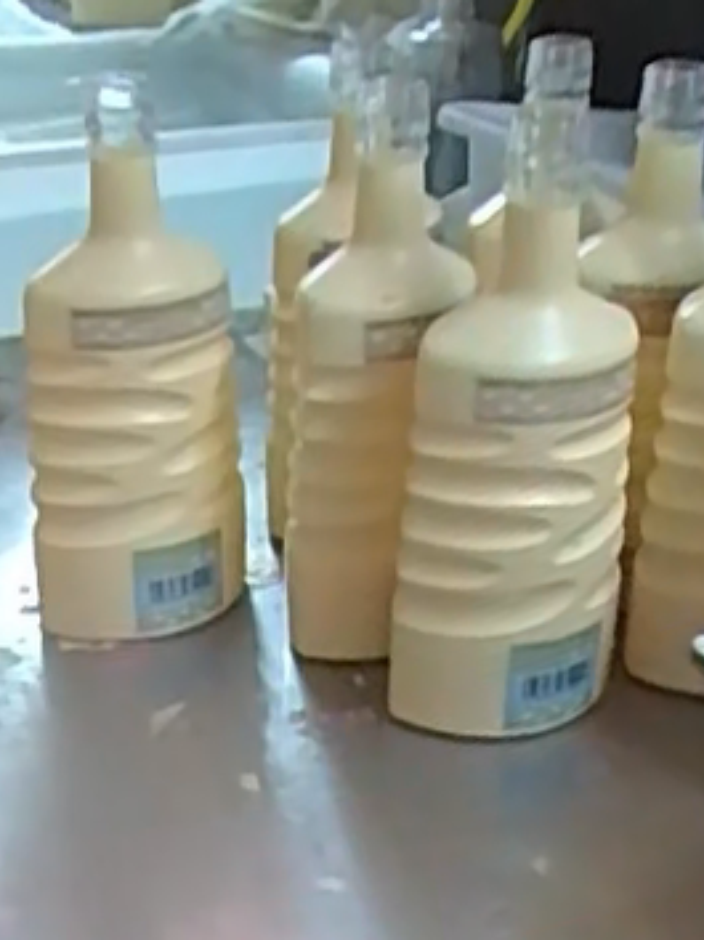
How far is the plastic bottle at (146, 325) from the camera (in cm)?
69.1
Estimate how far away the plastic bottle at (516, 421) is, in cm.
62.9
